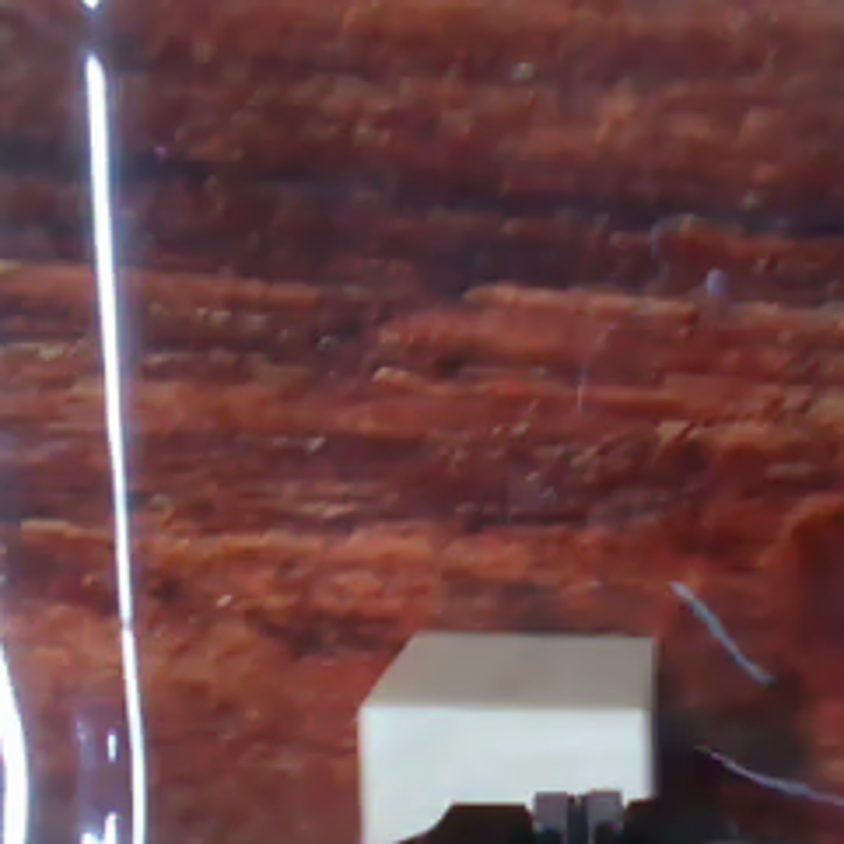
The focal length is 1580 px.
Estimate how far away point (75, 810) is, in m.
0.380
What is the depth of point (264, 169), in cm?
36.6
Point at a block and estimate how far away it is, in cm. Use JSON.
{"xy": [506, 716], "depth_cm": 31.2}
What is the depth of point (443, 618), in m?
0.372
